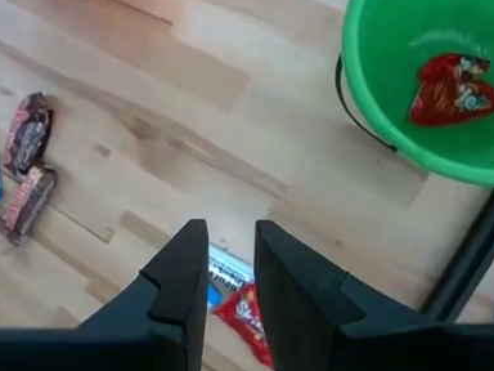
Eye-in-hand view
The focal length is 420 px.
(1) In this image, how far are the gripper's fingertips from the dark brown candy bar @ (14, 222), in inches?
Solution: 15.8 inches
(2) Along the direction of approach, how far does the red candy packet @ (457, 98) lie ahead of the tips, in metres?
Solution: 0.230 metres
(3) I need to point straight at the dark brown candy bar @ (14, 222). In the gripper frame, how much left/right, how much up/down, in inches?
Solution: 8.3 inches left; 6.0 inches down
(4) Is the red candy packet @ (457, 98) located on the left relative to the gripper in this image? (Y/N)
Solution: N
